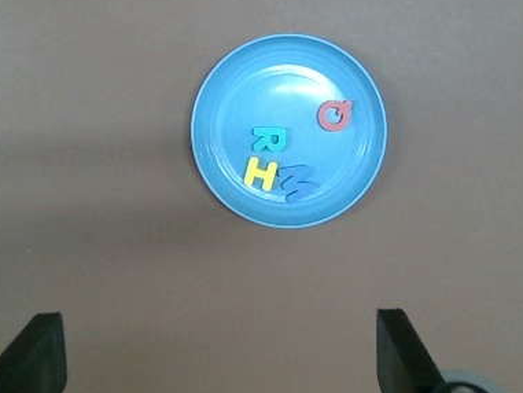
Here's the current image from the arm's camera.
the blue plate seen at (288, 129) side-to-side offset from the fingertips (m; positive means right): +0.048
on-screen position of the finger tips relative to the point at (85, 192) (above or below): below
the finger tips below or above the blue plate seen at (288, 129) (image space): below
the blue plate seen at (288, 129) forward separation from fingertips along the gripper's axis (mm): 394
